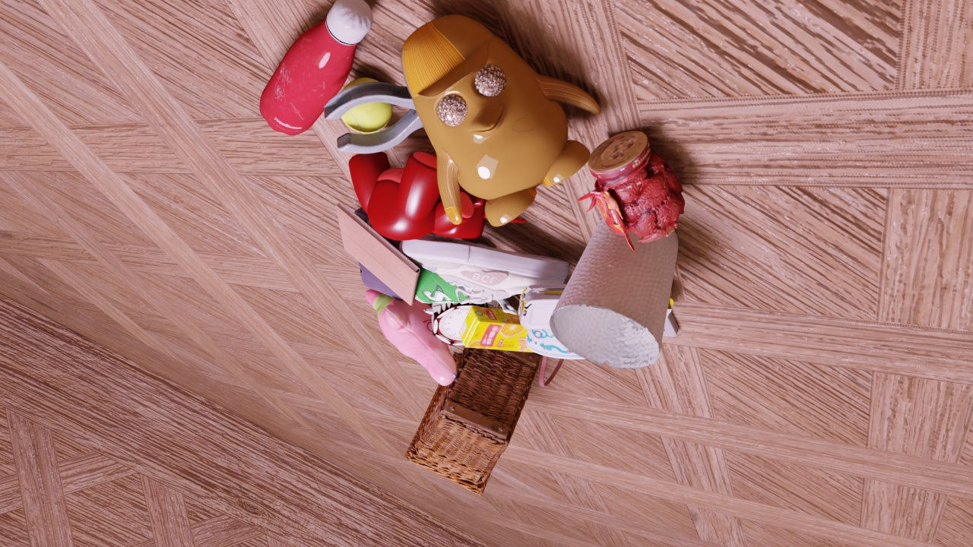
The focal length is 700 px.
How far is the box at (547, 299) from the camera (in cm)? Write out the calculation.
Endpoints: (518, 307), (672, 307)
Physical span: about 20.8 cm
Apparent span = 672 - 518 = 154 px
Depth = focal length * physical span / apparent span = 700 * 20.8 / 154 = 94.5 cm
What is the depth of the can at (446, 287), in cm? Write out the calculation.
Endpoints: (414, 297), (486, 298)
Physical span: about 11.0 cm
Apparent span = sqrt((486 - 414)^2 + (298 - 297)^2) = 72 px
Depth = focal length * physical span / apparent span = 700 * 11.0 / 72 = 106.9 cm
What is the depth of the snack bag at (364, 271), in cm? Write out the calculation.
Endpoints: (358, 208), (399, 298)
Physical span: about 16.2 cm
Apparent span = sqrt((399 - 358)^2 + (298 - 208)^2) = 99 px
Depth = focal length * physical span / apparent span = 700 * 16.2 / 99 = 114.5 cm
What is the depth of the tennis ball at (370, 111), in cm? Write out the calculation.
Endpoints: (366, 77), (366, 133)
Physical span: about 6.7 cm
Apparent span = 133 - 77 = 56 px
Depth = focal length * physical span / apparent span = 700 * 6.7 / 56 = 83.8 cm
